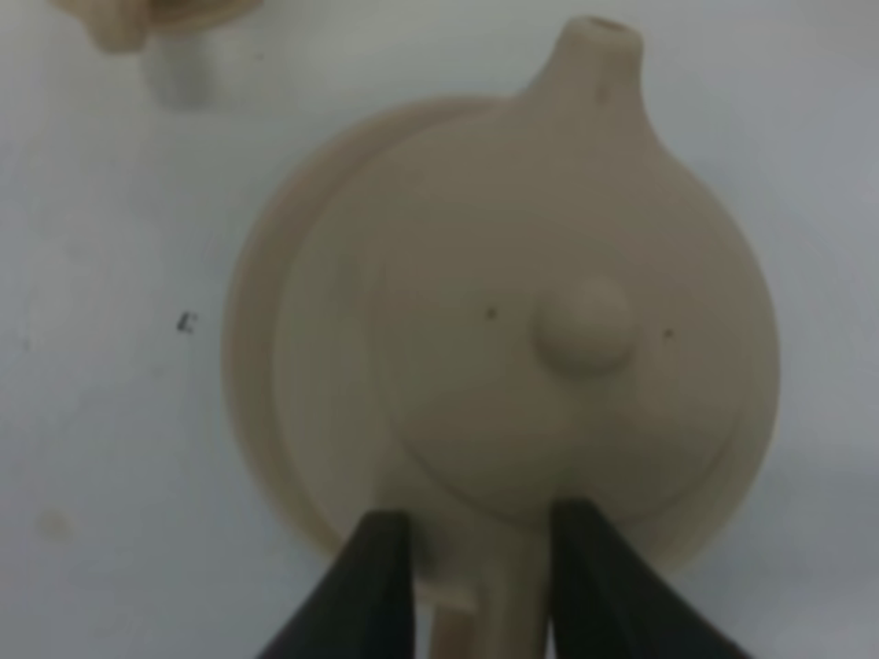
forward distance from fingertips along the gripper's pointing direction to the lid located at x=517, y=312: 1cm
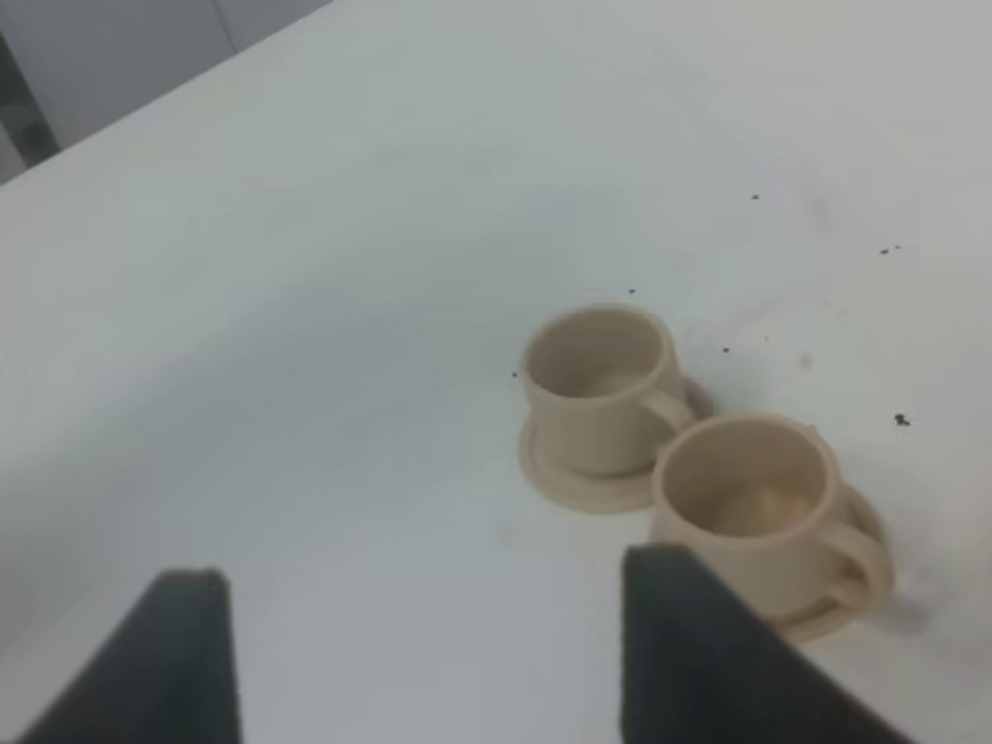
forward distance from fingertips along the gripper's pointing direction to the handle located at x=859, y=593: 22cm
